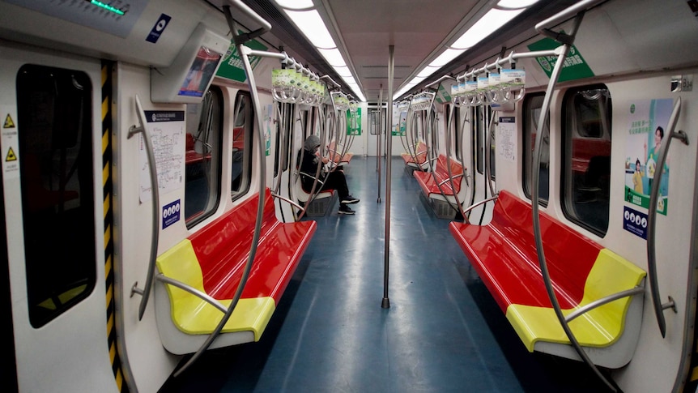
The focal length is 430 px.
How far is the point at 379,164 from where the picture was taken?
349 inches

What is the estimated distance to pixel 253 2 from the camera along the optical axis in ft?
8.32

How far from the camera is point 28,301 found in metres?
1.65

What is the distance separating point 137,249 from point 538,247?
2010 mm

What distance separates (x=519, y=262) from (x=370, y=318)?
53.9 inches

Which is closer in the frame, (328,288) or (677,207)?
(677,207)

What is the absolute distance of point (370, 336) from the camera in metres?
3.35

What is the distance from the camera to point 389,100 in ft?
12.4

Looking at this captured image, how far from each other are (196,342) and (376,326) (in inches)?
58.8

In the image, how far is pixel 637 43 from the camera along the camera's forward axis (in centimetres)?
215

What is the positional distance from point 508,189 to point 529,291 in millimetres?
2009

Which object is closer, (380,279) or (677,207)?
(677,207)

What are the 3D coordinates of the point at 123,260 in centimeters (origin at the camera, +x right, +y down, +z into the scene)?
(-111, 31, 213)

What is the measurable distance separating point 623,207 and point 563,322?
107 cm

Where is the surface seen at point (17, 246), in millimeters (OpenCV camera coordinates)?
(-1169, 177, 1524)

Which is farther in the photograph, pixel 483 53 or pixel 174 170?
pixel 483 53

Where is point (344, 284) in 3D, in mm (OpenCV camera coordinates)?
(-45, 892, 4371)

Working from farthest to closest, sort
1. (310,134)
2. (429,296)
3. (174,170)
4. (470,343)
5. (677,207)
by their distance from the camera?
(310,134) → (429,296) → (470,343) → (174,170) → (677,207)

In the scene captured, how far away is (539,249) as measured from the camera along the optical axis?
2.04 meters

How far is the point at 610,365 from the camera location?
2.49 meters

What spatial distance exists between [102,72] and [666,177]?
111 inches

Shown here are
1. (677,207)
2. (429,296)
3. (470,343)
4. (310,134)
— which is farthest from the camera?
(310,134)

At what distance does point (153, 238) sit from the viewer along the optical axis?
1.98 metres
